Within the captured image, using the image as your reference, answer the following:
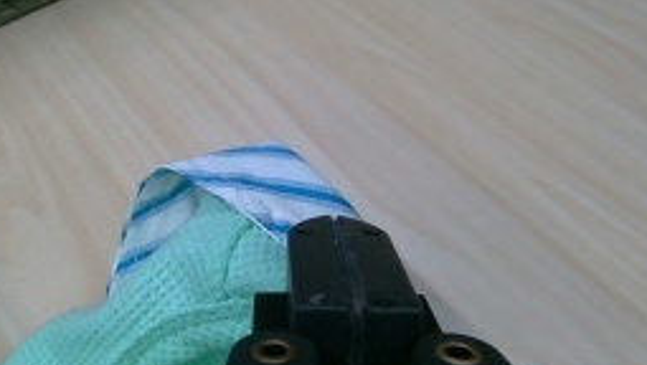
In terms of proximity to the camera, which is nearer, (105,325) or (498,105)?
(105,325)

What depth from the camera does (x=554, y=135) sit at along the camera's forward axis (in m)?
0.243

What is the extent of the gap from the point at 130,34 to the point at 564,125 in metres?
0.209

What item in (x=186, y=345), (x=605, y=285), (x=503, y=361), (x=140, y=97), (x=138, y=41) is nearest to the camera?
(x=503, y=361)

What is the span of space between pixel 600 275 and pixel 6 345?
21.5 cm

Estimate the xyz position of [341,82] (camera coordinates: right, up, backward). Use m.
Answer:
(0.007, 0.046, -0.259)

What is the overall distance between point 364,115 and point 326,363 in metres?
0.180

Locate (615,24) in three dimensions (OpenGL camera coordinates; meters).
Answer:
(0.141, 0.077, -0.286)

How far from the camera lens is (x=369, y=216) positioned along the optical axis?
0.218 meters

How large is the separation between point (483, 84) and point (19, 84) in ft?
0.714

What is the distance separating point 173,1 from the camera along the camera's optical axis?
11.47 inches

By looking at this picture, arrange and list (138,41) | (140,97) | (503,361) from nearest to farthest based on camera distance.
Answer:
(503,361) < (140,97) < (138,41)

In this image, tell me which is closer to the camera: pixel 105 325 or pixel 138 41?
pixel 105 325

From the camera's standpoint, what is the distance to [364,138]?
0.240 metres

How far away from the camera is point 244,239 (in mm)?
135

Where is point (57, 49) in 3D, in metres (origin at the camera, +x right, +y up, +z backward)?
(-0.133, 0.067, -0.270)

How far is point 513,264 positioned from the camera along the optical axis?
0.207 m

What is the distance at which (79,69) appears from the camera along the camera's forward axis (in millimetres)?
262

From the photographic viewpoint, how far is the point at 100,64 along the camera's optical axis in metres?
0.264

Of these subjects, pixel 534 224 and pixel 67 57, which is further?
pixel 67 57

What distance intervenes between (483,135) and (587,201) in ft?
0.158

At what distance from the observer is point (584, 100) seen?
0.256 metres

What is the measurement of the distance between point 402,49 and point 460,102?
0.041 metres
